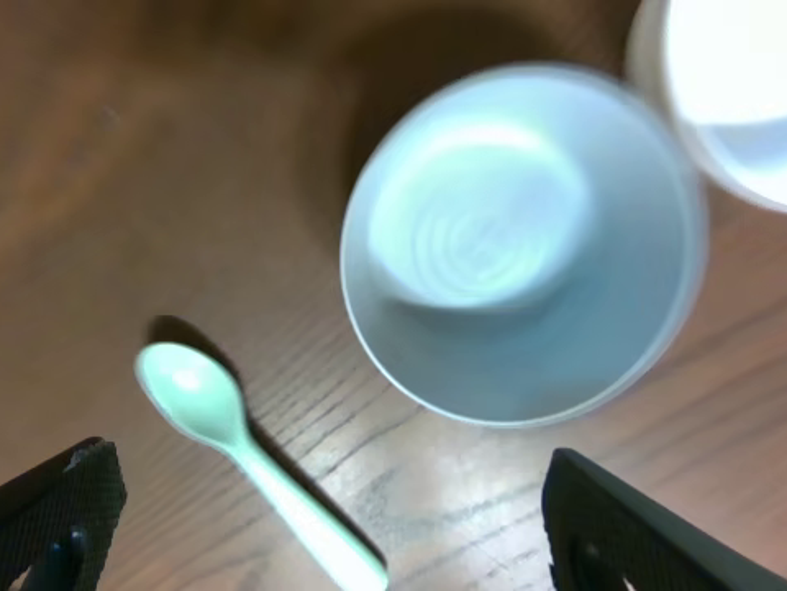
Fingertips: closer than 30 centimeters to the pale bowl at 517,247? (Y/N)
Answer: Y
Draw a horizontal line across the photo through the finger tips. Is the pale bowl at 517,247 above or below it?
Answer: above
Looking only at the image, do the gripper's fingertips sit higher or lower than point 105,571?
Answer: higher
